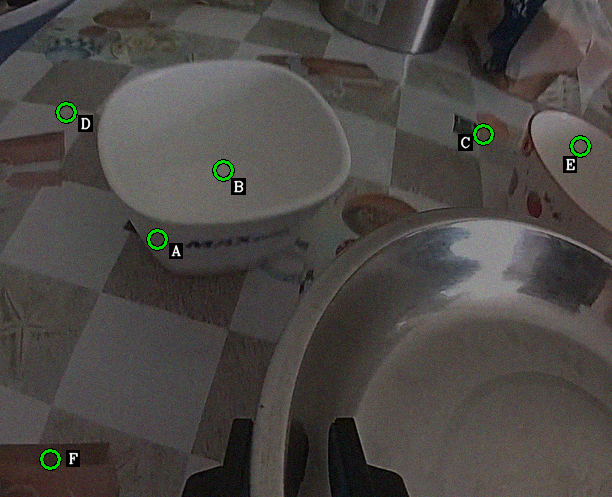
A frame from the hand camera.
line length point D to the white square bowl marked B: 12.6 cm
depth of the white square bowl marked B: 27.3 cm
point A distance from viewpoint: 19.0 cm
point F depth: 16.5 cm
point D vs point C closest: Point D
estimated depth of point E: 29.6 cm
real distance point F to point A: 10.7 cm
